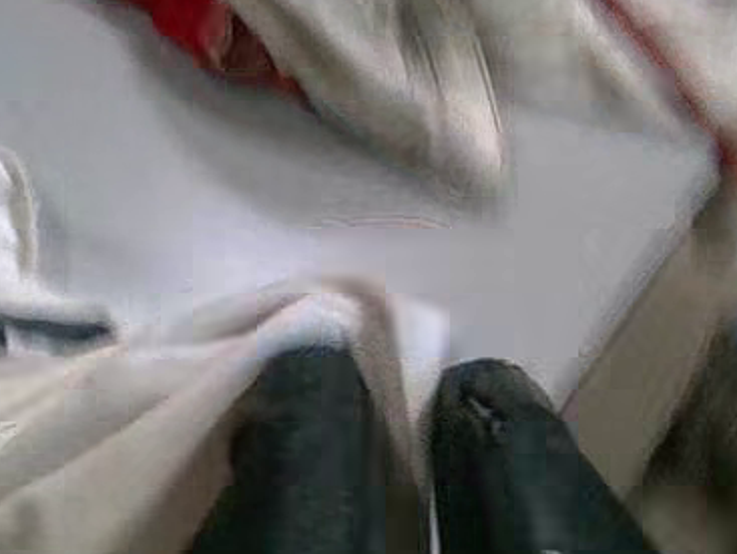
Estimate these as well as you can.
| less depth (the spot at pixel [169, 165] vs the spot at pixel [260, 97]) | spot at pixel [169, 165] |
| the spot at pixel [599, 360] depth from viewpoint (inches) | 13.8 |
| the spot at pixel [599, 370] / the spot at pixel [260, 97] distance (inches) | 9.5 |
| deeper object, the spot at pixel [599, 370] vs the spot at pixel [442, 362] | spot at pixel [599, 370] |
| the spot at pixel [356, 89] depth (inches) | 15.7 |
